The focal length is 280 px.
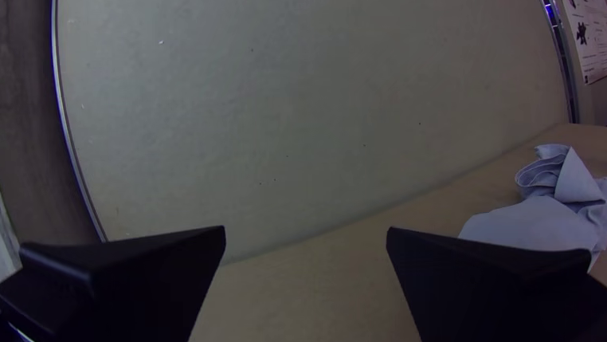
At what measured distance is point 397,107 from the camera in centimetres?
54.2

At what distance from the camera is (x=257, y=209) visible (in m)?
0.533

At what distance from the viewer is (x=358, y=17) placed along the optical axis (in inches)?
19.73

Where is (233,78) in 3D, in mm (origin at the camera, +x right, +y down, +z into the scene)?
(-131, -173, 487)

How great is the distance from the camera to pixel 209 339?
1.008 feet

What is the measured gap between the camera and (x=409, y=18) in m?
0.516

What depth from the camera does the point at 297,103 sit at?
0.513 m

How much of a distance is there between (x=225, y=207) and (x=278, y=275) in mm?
175

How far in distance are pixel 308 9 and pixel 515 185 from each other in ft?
1.788

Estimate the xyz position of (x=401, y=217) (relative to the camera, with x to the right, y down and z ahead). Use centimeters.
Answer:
(18.5, 8.8, 49.2)

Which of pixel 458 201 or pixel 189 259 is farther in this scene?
pixel 458 201

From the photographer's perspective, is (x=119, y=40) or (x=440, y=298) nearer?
(x=440, y=298)

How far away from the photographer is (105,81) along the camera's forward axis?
44.1cm

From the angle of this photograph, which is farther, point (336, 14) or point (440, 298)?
point (336, 14)

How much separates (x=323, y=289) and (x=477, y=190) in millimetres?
364

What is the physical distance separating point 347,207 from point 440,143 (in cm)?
25.8

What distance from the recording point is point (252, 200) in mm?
529

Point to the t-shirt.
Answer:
(538, 223)
